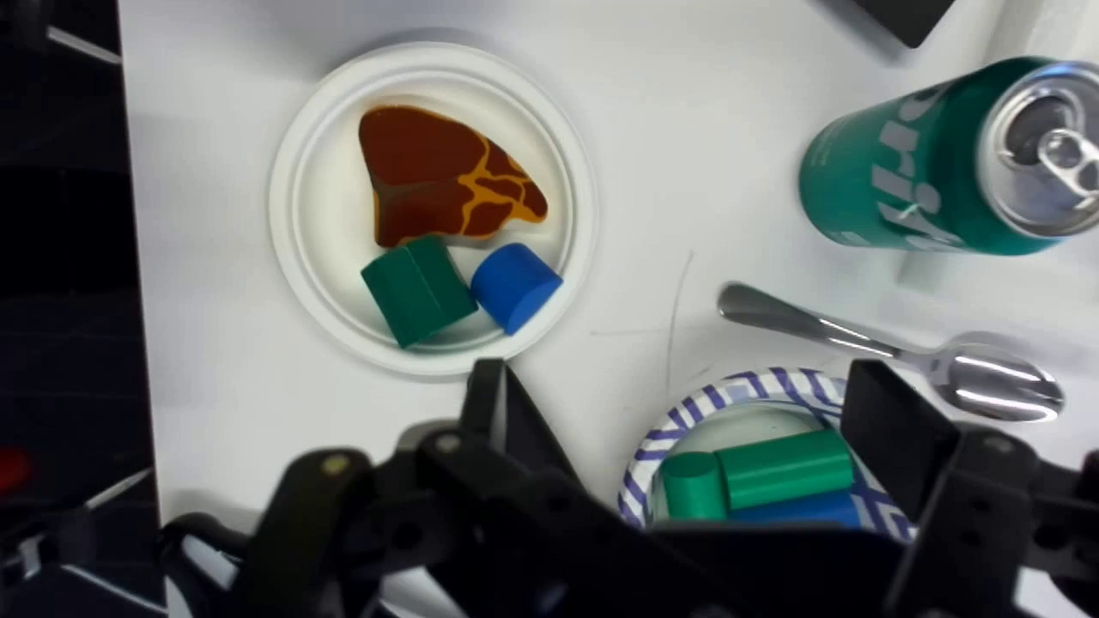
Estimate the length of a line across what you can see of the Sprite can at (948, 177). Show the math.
Real size ~ 6.0 cm
Endpoints: (948, 81), (948, 251)
Apparent size = 251 - 81 = 170 px
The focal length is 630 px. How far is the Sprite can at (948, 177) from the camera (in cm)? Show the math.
Distance from the camera = focal length * real size / apparent size = 630 * 6.0 / 170 = 22.2 cm
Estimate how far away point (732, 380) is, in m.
0.30
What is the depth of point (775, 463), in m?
0.30
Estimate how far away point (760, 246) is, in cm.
31.6
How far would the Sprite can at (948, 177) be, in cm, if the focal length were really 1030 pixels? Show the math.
Distance from the camera = focal length * real size / apparent size = 1030 * 6.0 / 170 = 36.4 cm
